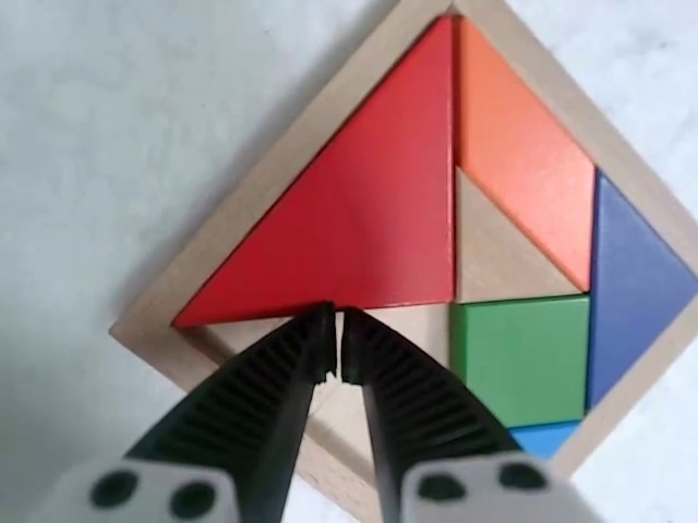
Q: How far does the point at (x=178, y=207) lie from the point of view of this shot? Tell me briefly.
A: The point at (x=178, y=207) is at a depth of 12.1 centimetres.
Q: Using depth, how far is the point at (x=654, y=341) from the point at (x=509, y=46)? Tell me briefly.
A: Straight-line distance, the point at (x=654, y=341) to the point at (x=509, y=46): 8.8 centimetres.
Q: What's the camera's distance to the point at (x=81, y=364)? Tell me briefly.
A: The point at (x=81, y=364) has a depth from the camera of 12.3 centimetres.
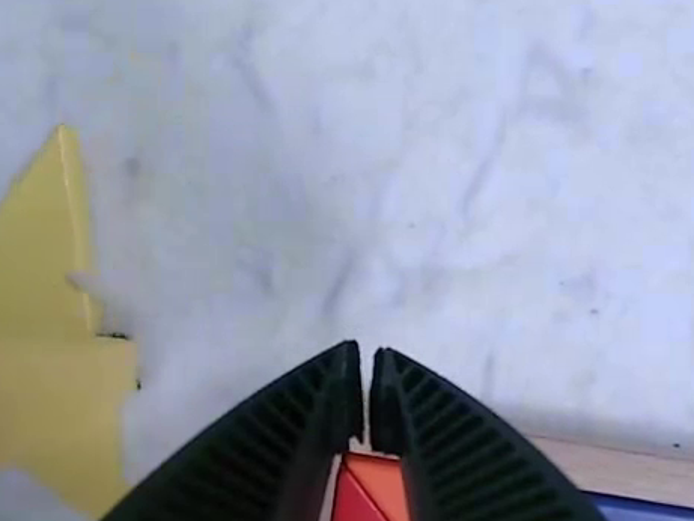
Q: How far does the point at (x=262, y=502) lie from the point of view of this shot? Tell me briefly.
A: The point at (x=262, y=502) is at a depth of 9.0 centimetres.
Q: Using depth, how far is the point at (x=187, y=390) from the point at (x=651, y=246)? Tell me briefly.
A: Straight-line distance, the point at (x=187, y=390) to the point at (x=651, y=246): 11.0 centimetres.
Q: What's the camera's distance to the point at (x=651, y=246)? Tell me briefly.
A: The point at (x=651, y=246) has a depth from the camera of 14.7 centimetres.
